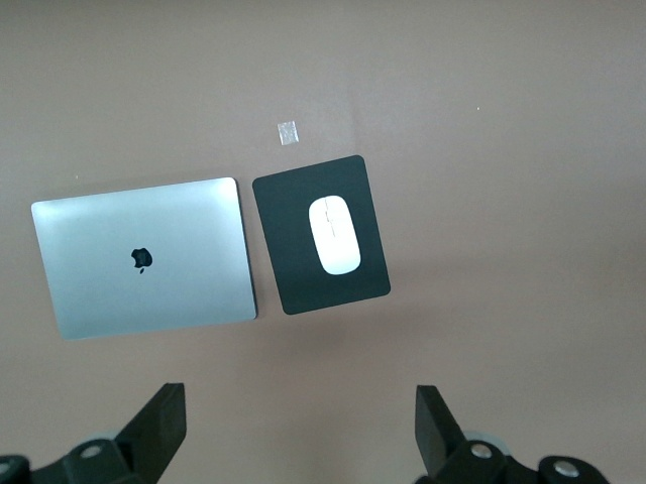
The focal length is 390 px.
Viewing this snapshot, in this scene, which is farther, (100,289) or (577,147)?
(100,289)

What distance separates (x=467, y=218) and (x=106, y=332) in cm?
56.6

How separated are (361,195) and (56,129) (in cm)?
44.9

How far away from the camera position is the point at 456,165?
549 mm

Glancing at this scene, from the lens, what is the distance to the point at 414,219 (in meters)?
0.56

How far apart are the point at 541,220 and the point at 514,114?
0.15m

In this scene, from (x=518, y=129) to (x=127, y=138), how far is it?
0.55m

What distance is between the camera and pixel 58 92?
1.801 ft

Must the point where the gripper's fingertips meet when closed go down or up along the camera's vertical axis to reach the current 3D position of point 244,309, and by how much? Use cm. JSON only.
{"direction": "down", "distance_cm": 3.0}

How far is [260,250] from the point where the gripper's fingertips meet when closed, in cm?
42.3

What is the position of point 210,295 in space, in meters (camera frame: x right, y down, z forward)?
(-0.171, 0.073, 0.576)

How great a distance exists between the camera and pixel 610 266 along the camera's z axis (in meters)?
0.56

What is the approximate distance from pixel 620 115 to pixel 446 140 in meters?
0.24

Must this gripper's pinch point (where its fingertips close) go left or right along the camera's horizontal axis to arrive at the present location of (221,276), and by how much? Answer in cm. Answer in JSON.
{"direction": "left", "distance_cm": 14.2}

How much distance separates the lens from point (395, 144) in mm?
547

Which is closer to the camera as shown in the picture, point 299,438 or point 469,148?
point 469,148

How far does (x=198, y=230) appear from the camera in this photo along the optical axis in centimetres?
56.2

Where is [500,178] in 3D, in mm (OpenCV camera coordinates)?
(246, -95, 550)

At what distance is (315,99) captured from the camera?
21.30 inches

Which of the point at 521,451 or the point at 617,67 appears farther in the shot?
the point at 521,451

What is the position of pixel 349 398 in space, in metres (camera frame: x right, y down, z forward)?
(0.037, 0.237, 0.606)

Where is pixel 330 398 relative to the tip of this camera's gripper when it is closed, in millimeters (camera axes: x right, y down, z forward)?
(17, 175, 443)

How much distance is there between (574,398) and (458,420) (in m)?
0.18

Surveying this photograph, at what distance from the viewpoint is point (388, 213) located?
1.842ft

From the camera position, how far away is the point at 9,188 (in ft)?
1.87
